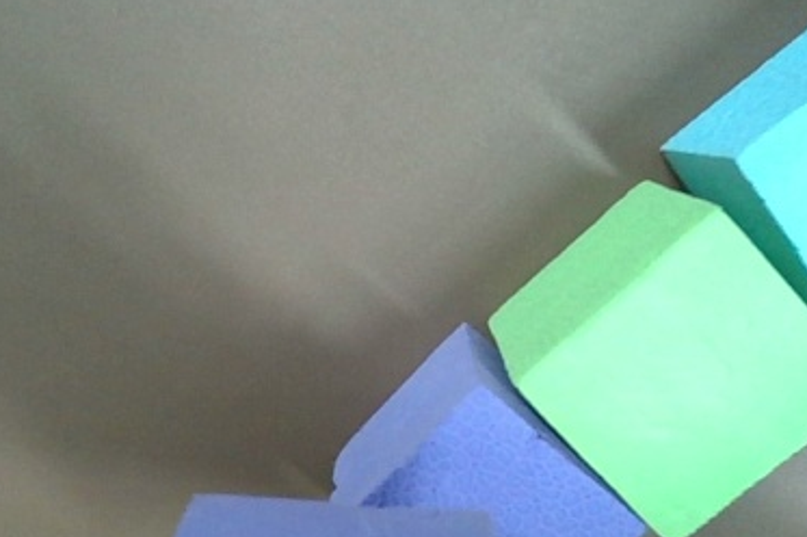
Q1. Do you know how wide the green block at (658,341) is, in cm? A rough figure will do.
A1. Around 6 centimeters, I'd say.

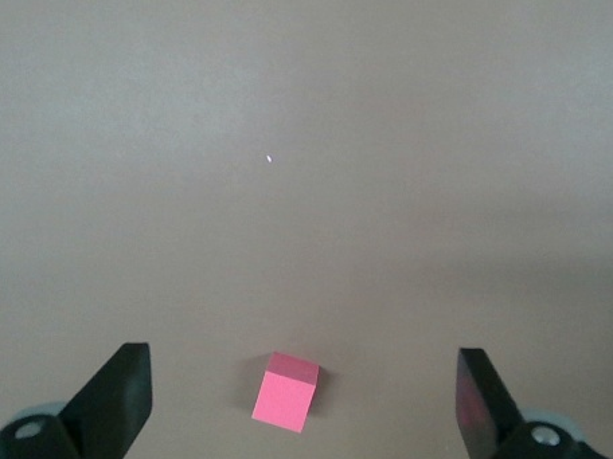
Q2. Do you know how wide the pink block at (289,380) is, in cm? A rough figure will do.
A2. Around 6 centimeters, I'd say.

